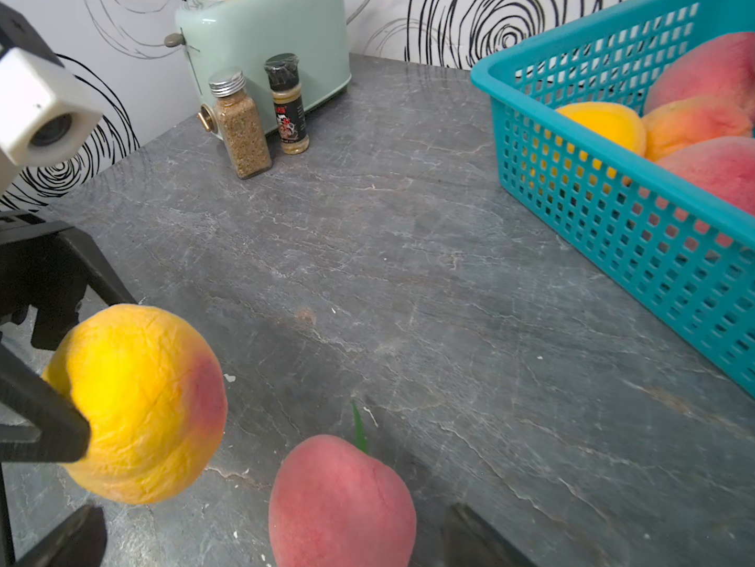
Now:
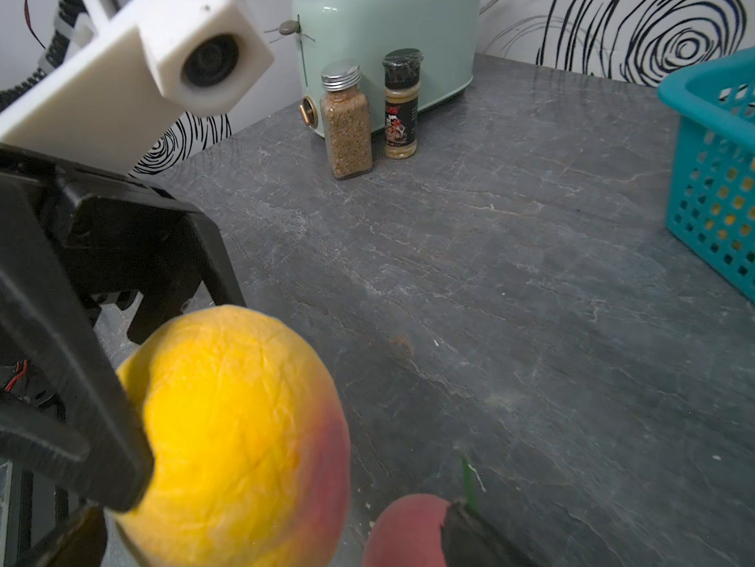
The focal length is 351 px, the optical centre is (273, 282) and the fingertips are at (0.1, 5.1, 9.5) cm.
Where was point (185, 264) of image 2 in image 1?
[67, 274]
